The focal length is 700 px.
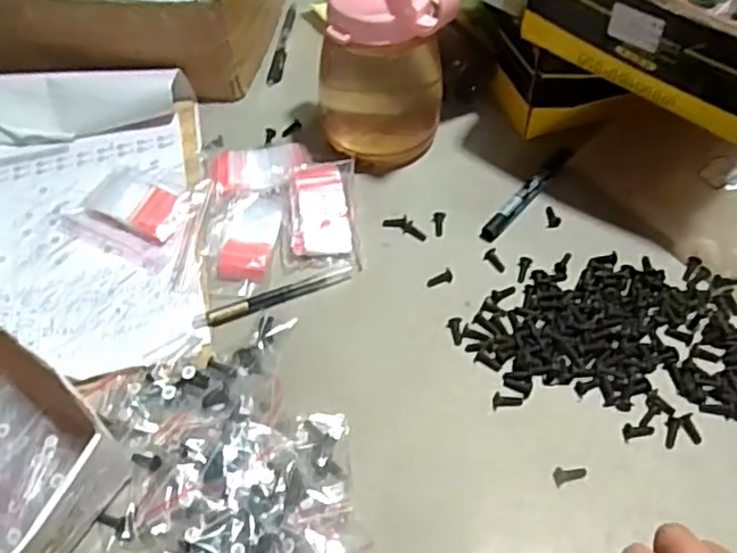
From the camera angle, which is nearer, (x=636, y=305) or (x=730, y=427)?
(x=730, y=427)

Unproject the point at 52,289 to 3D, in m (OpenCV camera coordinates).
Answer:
(-0.270, 0.011, 0.590)

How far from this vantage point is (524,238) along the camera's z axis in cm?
62.3

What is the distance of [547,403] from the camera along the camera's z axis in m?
0.535

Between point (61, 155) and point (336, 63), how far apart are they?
0.925 feet

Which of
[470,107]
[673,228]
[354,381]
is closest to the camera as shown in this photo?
[354,381]

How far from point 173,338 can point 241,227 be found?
12.3 centimetres

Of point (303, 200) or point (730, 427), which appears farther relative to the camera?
point (303, 200)

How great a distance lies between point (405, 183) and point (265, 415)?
26.7 centimetres

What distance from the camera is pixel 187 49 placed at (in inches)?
26.66

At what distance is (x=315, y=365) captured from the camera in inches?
21.68

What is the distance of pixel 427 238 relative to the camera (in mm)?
628

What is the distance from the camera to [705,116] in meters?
0.561

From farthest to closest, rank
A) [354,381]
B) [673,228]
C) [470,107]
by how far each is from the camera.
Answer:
[470,107], [673,228], [354,381]

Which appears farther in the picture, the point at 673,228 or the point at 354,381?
the point at 673,228

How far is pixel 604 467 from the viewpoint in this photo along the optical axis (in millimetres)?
507

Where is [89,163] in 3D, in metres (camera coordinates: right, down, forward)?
(-0.268, -0.108, 0.665)

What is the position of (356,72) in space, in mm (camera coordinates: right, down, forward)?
(-11, -182, 628)

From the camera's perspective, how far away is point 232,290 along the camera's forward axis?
59.1 centimetres

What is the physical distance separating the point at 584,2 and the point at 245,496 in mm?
449

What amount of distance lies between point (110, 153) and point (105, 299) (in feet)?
0.549

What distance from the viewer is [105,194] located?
64.0cm

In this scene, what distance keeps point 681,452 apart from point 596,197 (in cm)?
24.6
